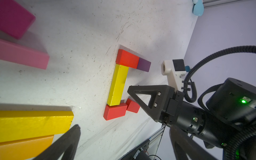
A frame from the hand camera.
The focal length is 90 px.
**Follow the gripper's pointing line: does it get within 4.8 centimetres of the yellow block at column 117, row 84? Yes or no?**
yes

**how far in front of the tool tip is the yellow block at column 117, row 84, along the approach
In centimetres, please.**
11.0

